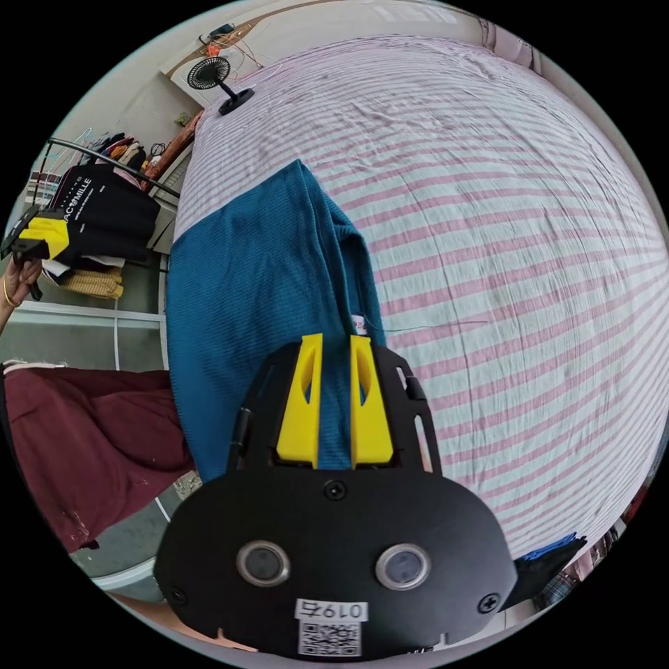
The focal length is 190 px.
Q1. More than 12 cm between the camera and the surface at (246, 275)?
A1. yes

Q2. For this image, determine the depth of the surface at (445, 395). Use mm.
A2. 204 mm.

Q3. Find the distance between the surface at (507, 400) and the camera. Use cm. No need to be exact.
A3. About 18 cm from the camera.

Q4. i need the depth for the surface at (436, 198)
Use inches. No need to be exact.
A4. It's roughly 8 in from the lens.

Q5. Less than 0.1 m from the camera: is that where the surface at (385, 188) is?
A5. no

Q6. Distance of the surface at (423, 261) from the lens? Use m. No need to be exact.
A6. 0.21 m, roughly.

